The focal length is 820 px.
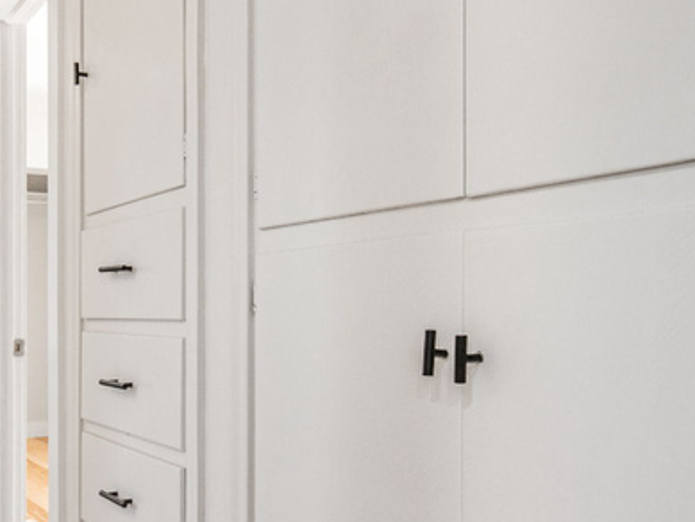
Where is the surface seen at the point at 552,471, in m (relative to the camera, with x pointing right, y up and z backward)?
(0.19, -0.21, -0.85)

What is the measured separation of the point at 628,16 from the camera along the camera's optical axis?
817 millimetres

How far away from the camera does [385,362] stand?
1054 mm

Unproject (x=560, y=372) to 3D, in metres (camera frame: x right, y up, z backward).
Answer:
(0.20, -0.11, -0.85)

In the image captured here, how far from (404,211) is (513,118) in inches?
7.3

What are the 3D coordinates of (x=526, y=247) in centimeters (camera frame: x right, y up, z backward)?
(17, 1, -89)

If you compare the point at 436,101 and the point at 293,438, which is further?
the point at 293,438

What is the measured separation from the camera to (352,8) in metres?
1.12

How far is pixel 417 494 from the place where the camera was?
100cm

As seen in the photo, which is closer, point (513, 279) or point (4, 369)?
point (513, 279)

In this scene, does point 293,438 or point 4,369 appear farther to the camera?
point 4,369

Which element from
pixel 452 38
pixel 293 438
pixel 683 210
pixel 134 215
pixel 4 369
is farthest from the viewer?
pixel 4 369

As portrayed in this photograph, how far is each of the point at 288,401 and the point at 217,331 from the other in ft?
0.71

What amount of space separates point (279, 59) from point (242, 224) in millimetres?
254

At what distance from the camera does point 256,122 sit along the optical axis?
130cm

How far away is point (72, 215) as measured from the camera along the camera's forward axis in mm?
1915

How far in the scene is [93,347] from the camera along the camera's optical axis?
1781mm

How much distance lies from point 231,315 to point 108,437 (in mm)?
583

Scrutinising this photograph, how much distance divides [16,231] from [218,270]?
1505 mm

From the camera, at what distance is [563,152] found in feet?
2.82

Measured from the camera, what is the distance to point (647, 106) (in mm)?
797

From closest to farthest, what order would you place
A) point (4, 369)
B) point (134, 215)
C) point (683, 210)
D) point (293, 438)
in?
point (683, 210), point (293, 438), point (134, 215), point (4, 369)

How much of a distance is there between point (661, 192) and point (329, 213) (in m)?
0.46
